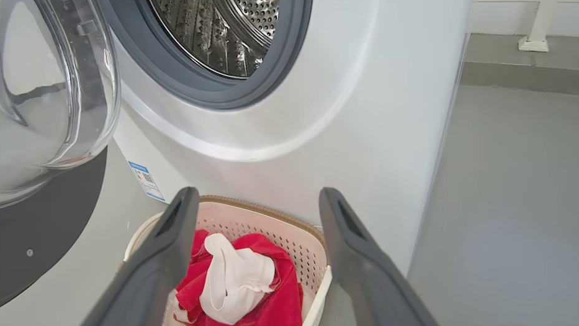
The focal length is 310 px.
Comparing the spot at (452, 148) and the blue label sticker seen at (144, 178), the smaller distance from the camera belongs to the blue label sticker seen at (144, 178).
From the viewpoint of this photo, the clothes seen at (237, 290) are 0.417 meters away.
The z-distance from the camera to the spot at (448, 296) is 0.523 meters.
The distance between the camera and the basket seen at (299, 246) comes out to 0.500 meters.
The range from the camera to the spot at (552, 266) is 0.550 meters.
